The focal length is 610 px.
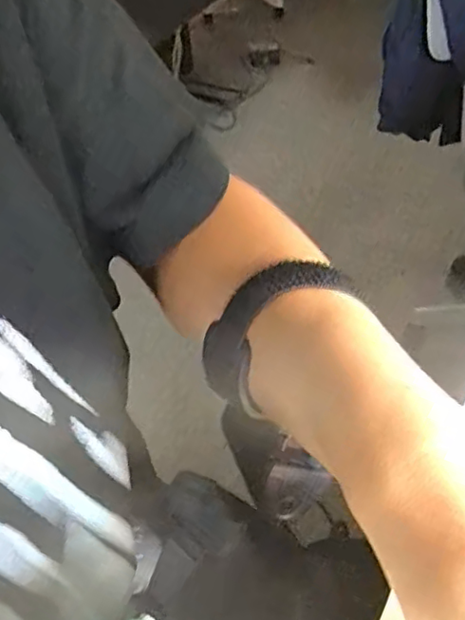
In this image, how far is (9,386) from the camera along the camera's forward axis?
24.2 centimetres

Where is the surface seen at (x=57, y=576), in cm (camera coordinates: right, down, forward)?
(-8.6, 13.2, 28.4)

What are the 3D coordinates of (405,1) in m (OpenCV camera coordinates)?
(0.292, -0.504, 1.115)

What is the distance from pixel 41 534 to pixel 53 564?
20mm

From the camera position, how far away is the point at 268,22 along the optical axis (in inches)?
102.37

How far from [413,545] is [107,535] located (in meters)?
0.19

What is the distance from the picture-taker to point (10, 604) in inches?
10.99

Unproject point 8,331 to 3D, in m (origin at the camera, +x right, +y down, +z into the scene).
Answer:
(-0.085, 0.010, 0.234)

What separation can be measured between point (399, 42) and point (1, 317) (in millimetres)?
1143

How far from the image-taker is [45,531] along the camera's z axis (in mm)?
273

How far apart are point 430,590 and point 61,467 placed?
0.601ft

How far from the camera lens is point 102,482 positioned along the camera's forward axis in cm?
27.5

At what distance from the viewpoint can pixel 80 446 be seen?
26.7cm

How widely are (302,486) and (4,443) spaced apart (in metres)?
0.13

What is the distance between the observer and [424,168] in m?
1.93

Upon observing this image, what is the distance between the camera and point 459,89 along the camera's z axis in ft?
3.77

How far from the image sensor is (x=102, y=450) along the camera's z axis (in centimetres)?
27.1
